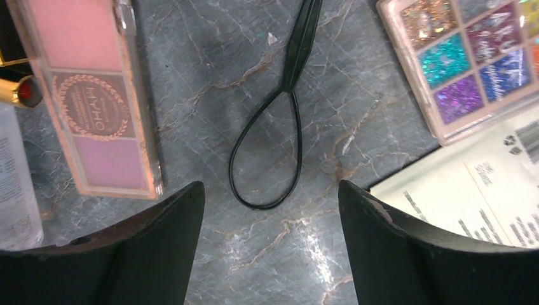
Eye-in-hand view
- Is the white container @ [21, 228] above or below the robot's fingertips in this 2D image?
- below
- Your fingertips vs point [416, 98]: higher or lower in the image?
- lower
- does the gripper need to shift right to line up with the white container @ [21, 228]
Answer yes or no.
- no
